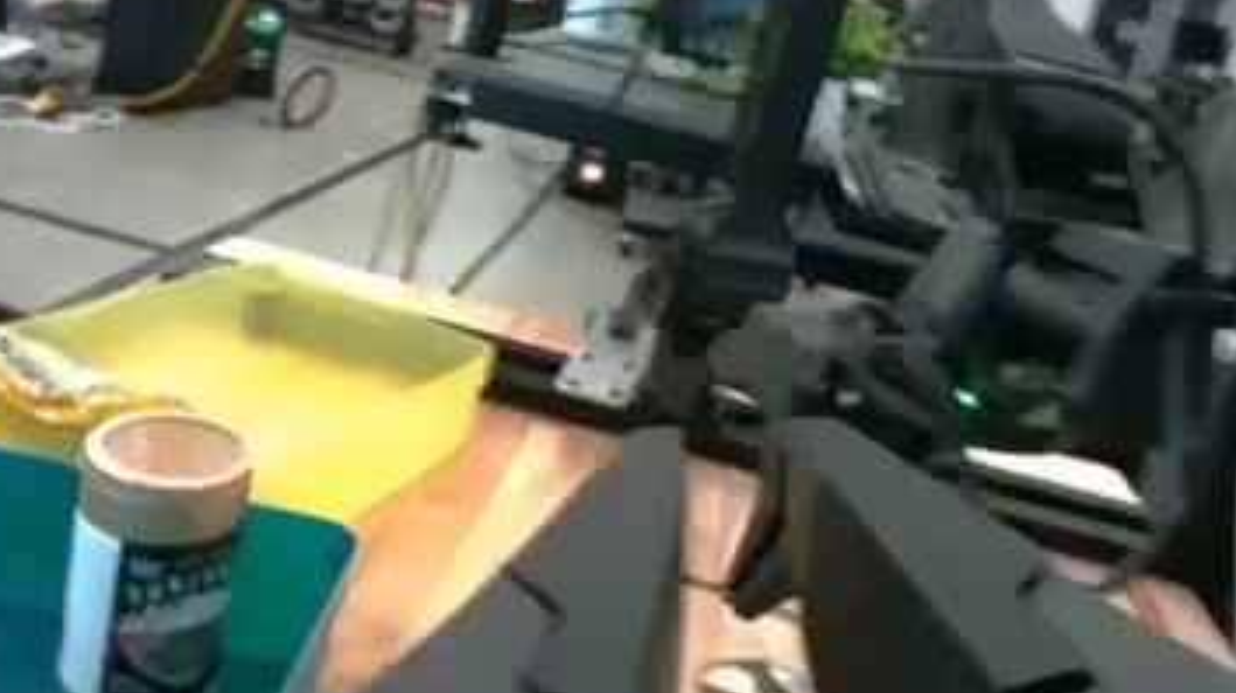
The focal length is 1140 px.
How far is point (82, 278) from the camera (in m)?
2.979
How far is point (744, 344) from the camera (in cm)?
54.7
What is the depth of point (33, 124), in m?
4.099
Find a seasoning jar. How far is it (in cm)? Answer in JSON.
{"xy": [159, 456], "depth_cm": 41.0}
